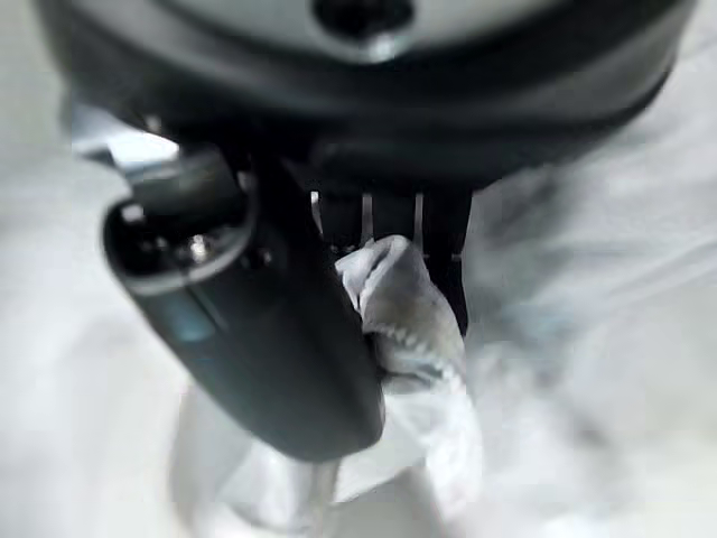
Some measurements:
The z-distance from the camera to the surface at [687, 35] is 0.112 m.
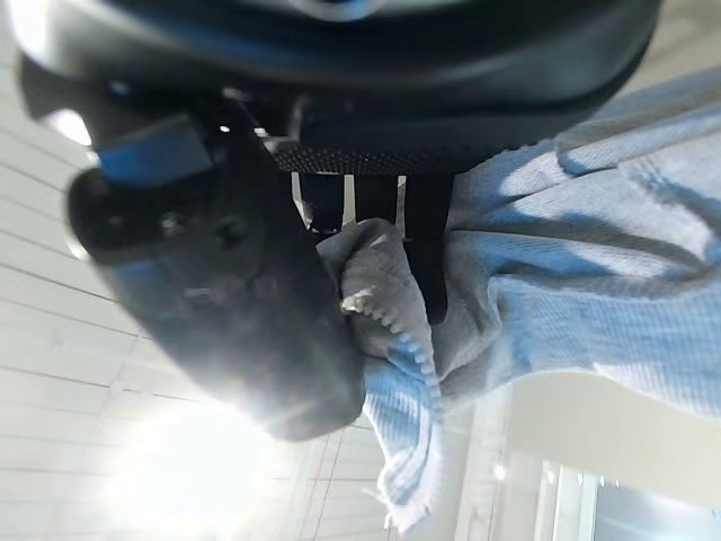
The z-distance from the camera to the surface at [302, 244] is 0.062 m.
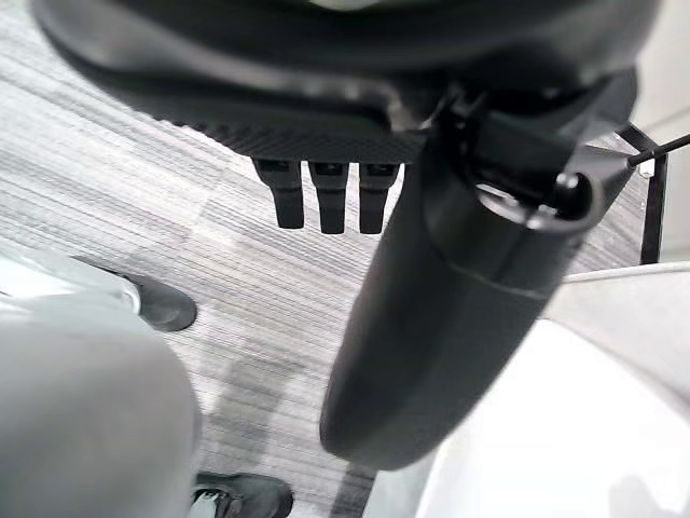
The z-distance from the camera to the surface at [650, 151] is 0.891 m.
